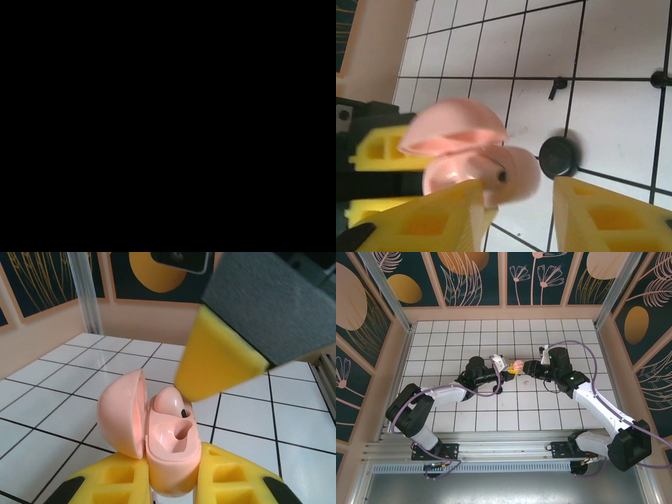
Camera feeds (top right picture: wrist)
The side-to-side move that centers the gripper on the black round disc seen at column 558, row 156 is 2 inches to the right.
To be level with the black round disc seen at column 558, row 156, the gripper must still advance 7 inches.
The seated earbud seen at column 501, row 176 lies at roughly 4 inches from the camera.
